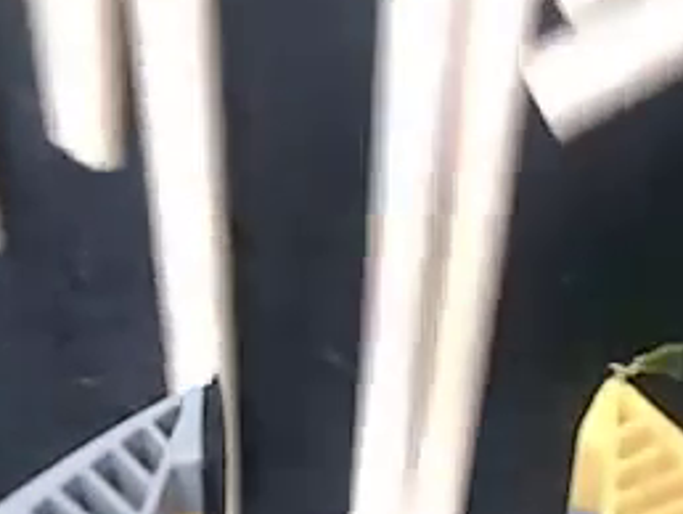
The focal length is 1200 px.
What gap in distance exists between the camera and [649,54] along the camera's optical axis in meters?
0.125

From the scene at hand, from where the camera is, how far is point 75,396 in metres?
0.142

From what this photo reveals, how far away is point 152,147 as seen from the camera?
0.428 ft

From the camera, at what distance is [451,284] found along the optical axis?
13.5 centimetres

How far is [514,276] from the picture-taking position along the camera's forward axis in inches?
5.30

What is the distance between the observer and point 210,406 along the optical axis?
0.424 feet

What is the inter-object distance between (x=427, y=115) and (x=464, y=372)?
0.031 meters

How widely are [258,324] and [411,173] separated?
0.083 feet

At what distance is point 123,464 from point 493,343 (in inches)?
1.80

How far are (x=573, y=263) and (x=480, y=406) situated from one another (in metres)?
0.021

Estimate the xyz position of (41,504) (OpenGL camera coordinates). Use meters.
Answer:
(-0.027, -0.022, -0.108)

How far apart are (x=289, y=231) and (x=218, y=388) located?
1.9cm

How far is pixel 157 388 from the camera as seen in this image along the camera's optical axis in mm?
141

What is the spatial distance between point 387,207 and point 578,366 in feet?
0.095

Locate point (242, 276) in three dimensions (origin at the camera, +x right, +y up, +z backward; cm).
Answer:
(-1.1, -0.2, -13.6)

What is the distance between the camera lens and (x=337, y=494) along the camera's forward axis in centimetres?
14.6

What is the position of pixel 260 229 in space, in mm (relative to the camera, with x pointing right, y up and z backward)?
(-9, 3, -134)

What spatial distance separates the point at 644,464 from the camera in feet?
0.381
